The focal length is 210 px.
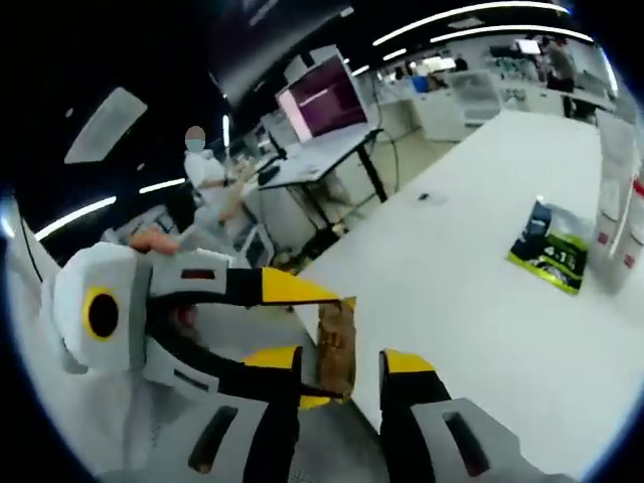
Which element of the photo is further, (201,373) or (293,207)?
(293,207)

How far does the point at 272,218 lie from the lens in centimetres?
162.8

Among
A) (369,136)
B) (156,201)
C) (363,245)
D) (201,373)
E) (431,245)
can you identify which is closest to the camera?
(201,373)

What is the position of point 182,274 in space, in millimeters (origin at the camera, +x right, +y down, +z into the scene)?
(-98, 14, 111)

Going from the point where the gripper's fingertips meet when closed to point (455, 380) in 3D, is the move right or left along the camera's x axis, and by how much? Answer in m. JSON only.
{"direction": "right", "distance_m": 0.103}

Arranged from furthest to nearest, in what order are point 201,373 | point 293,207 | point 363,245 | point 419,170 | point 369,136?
point 419,170
point 293,207
point 369,136
point 363,245
point 201,373

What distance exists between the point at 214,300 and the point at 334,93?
58.6cm

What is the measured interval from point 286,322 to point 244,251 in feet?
3.250

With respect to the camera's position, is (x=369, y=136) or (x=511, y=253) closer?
(x=511, y=253)

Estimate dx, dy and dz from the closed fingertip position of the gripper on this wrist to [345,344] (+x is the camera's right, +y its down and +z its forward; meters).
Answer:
(-0.005, 0.003, -0.003)

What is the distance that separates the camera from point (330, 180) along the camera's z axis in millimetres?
1990

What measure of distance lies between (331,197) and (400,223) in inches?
74.35

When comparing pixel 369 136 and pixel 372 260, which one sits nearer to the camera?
pixel 372 260

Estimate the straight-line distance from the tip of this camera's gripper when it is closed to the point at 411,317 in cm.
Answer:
13.3

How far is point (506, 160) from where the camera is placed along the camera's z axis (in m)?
0.342

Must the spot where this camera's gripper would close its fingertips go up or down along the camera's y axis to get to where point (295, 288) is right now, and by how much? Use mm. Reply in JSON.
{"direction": "up", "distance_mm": 34}

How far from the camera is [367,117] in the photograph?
0.468 m

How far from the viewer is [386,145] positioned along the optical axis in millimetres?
3122

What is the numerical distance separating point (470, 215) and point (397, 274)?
0.160 m

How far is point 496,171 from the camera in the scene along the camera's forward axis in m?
0.335

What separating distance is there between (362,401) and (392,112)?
11.706 ft

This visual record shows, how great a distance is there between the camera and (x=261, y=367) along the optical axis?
7.8 centimetres

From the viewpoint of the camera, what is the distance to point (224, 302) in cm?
11.6

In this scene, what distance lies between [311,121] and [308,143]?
0.273 feet

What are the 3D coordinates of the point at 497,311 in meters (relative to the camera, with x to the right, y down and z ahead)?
(0.176, 0.065, 0.176)

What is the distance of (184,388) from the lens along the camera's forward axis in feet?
0.292

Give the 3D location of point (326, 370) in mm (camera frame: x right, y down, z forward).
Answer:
(-6, 76, 120)
